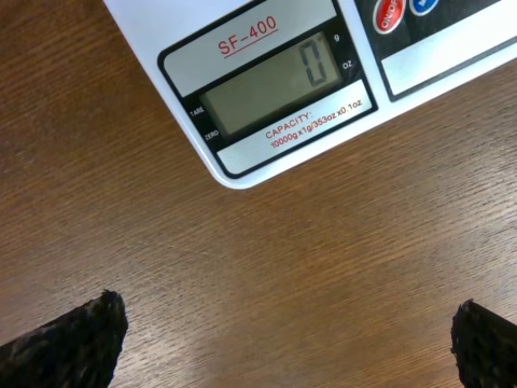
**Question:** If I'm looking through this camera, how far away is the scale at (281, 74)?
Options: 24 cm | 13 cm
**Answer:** 13 cm

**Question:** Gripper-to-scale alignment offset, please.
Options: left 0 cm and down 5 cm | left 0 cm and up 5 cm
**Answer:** left 0 cm and up 5 cm

